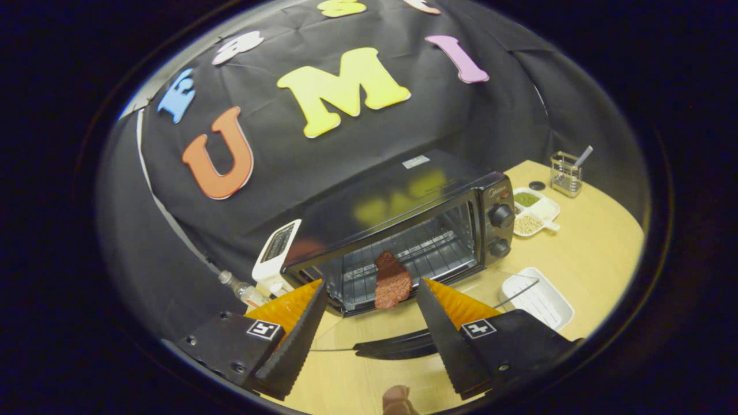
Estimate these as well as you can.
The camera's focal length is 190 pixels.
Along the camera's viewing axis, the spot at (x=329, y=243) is 8.8 in out.
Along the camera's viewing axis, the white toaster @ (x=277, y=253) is 12.8 in out.
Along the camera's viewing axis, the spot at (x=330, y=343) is 10.1 in out.
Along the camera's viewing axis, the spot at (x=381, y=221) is 8.7 in out.
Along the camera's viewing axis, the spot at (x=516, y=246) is 11.6 in out.
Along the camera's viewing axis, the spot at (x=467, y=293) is 10.5 in out.
